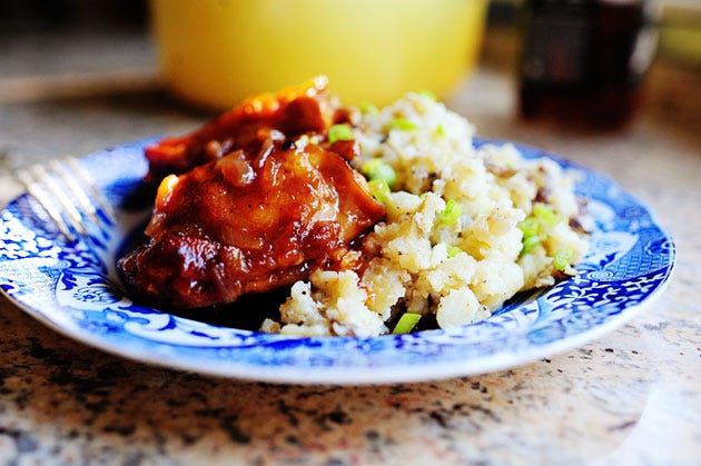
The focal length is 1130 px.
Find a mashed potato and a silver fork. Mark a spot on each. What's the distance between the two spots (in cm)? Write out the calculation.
Mashed potato: pixel (442, 229), depth ≈ 42.0 cm
Silver fork: pixel (67, 196), depth ≈ 49.1 cm
Difference in the image plane ≈ 15.8 cm
Depth difference = 49.1 - 42.0 = 7.1 cm
Total distance = √(difference in the image plane² + depth difference²) = √(15.8² + 7.1²) = 17.3 cm
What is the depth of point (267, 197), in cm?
41.0
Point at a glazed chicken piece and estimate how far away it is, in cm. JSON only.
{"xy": [252, 224], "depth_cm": 40.5}
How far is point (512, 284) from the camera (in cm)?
41.7
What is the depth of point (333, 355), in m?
0.351
